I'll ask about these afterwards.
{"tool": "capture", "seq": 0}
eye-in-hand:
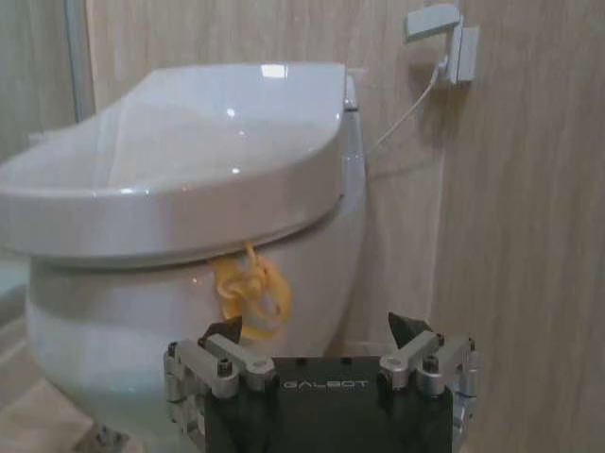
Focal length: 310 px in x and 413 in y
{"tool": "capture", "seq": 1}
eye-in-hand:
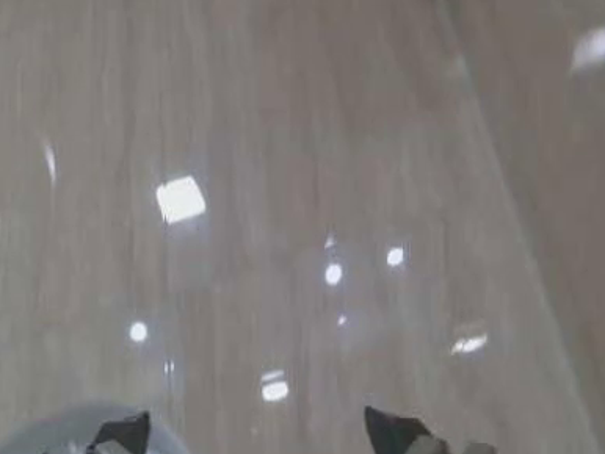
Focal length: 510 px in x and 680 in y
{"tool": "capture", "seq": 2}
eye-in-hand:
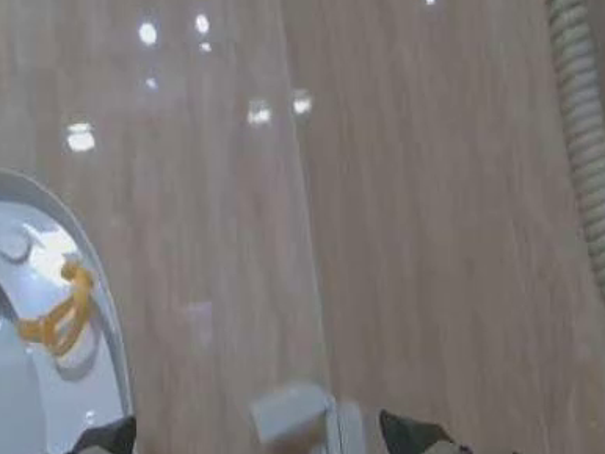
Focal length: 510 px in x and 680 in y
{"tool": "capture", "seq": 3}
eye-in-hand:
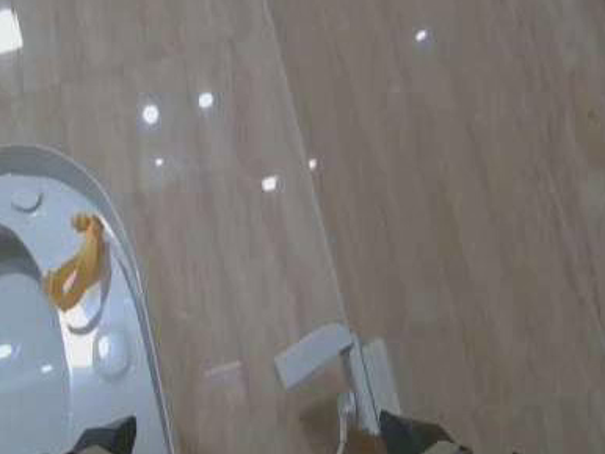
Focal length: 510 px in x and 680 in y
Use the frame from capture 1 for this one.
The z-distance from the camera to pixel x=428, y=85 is 737 millimeters.
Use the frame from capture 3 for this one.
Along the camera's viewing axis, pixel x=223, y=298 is 747 millimeters out.
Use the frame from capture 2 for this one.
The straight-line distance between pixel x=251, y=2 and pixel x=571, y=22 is 694 millimeters.
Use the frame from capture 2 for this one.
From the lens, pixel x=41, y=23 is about 786 millimeters away.
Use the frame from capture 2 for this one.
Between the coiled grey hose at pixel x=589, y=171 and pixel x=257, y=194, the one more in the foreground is the coiled grey hose at pixel x=589, y=171.
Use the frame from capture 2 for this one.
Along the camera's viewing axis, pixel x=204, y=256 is 763 millimeters out.
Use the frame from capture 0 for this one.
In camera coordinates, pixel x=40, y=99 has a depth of 782 millimeters.
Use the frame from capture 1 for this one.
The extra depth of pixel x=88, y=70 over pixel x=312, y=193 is 194 millimeters.
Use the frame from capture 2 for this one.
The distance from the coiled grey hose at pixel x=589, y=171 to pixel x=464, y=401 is 239 millimeters.
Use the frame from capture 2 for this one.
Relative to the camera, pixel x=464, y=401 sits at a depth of 441 millimeters.
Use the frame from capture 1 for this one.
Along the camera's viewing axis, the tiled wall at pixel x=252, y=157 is 742 millimeters out.
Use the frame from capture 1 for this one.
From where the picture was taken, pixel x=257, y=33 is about 843 millimeters away.
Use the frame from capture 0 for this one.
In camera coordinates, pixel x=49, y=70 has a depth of 779 millimeters.
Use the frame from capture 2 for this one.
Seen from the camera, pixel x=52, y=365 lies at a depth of 493 millimeters.
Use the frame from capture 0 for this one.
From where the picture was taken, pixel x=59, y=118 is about 809 millimeters away.
